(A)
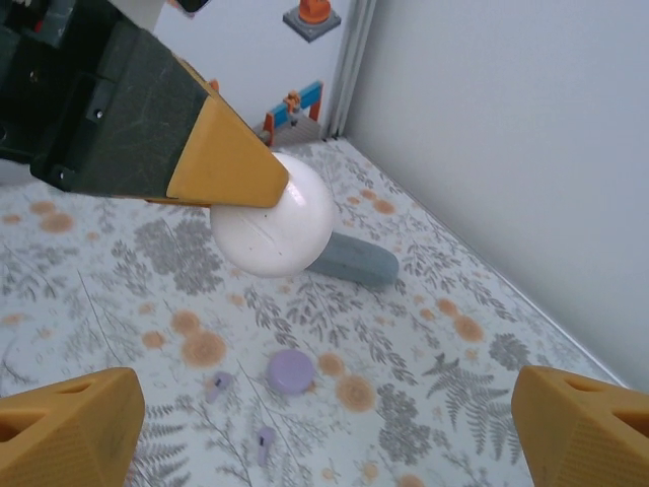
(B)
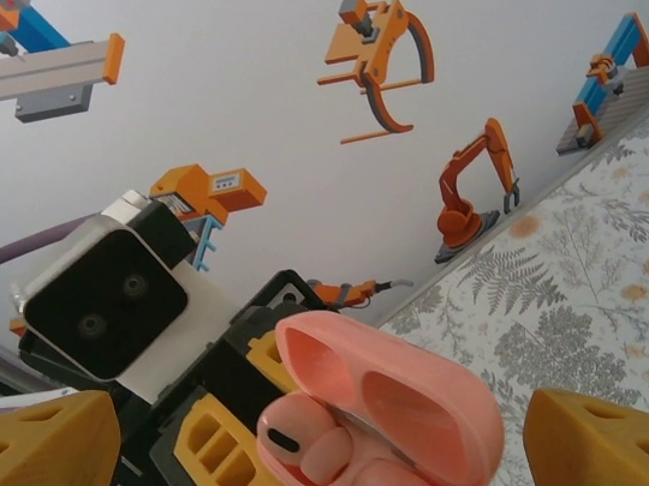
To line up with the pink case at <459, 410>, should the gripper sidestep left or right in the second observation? right
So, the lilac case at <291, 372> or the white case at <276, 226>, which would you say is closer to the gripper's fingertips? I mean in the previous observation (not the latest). the white case
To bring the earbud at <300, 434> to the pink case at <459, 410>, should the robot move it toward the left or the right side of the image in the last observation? right
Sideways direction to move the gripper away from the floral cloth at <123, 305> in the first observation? right
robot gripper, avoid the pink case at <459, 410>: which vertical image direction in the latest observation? down
